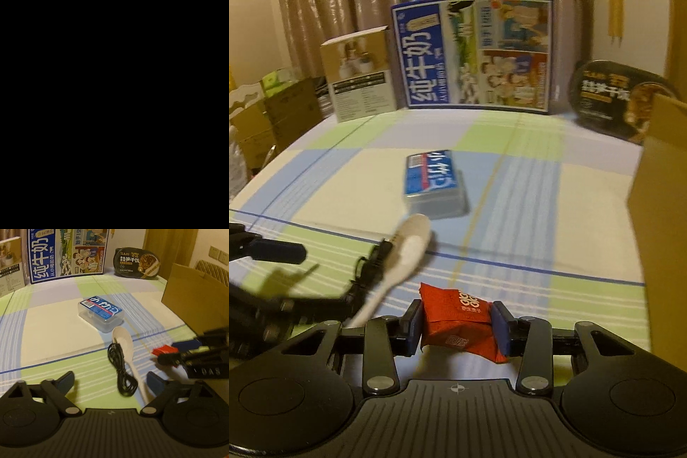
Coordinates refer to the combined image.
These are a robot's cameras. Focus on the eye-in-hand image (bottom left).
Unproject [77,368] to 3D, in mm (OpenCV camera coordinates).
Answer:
(-54, 37, 182)

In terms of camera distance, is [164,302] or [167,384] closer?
[167,384]

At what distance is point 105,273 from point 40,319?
1.144ft

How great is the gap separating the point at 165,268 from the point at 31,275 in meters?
0.78

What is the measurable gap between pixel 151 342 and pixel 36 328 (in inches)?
8.84

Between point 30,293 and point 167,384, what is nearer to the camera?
point 167,384

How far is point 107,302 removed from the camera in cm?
25.4

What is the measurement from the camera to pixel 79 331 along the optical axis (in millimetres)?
234

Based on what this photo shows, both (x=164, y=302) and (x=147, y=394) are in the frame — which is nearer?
(x=147, y=394)

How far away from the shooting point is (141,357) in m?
0.21

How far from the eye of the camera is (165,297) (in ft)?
1.13

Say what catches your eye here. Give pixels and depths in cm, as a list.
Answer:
- blue milk carton [68, 253]: 34.1 cm

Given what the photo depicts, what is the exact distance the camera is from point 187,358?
14.2 centimetres

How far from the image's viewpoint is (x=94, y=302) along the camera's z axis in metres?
0.25

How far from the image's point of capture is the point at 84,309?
24.1 cm

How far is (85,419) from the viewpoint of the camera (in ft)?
0.18

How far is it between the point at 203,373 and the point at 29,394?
0.511 feet

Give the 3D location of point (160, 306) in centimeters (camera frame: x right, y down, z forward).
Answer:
(13.2, -10.5, 34.8)
